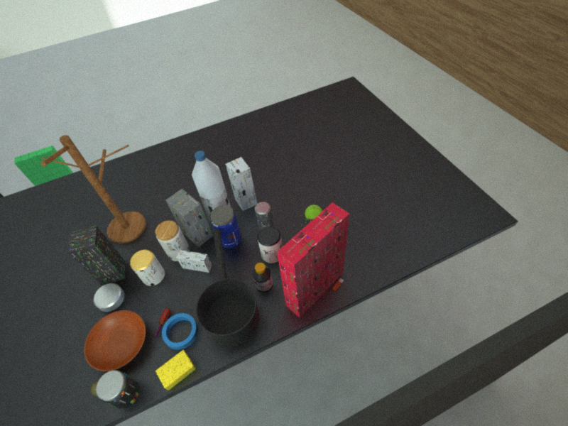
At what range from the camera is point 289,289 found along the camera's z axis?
3.193 ft

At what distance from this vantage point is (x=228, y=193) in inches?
55.21

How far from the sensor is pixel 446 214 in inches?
49.81

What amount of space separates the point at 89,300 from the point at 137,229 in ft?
0.92

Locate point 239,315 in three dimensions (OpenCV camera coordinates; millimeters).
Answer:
(-133, 308, 1088)

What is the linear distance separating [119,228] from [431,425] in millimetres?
1597

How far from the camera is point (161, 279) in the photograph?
1.18m

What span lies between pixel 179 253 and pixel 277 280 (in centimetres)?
32.6

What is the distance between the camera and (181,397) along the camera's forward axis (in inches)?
70.96

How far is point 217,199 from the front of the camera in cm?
119.5

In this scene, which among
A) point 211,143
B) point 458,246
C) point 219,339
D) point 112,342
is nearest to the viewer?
point 219,339

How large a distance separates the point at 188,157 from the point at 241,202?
15.97 inches

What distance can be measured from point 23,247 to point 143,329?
0.63 m

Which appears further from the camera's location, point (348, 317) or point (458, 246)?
point (348, 317)

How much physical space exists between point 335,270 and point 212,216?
0.42 metres

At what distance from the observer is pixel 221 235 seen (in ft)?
3.88

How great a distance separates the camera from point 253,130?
1628 mm

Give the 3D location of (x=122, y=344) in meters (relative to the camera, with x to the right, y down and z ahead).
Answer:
(-0.472, 0.385, 1.060)

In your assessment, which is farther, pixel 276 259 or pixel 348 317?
pixel 348 317

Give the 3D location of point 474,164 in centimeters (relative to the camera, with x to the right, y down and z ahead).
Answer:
(138.0, -35.2, 262.2)

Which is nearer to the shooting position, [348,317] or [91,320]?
[91,320]

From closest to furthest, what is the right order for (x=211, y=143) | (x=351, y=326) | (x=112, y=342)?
(x=112, y=342), (x=211, y=143), (x=351, y=326)

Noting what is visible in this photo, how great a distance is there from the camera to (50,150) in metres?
2.27
